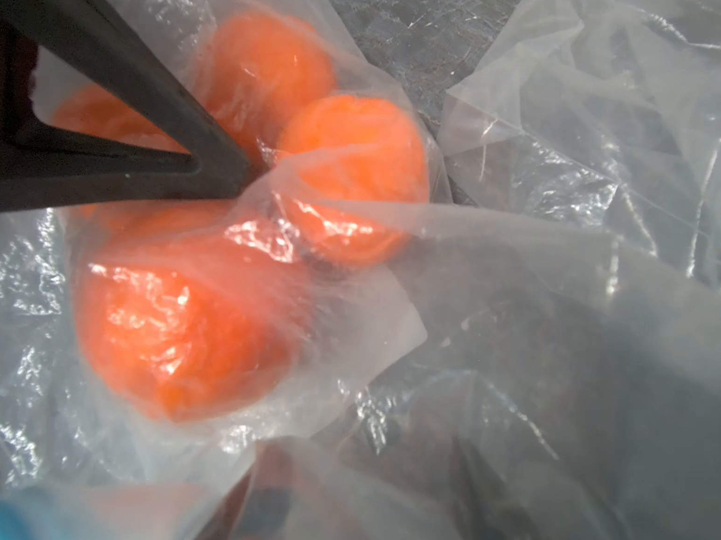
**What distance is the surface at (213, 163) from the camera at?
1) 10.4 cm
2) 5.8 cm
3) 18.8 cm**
1

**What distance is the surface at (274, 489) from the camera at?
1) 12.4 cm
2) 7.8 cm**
2

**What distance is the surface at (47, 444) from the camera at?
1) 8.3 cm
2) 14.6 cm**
2

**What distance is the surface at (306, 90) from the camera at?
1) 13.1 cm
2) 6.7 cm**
1

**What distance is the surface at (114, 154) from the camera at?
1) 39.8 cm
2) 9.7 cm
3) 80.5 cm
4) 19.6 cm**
2

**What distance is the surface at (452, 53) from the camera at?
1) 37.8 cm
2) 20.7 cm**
2

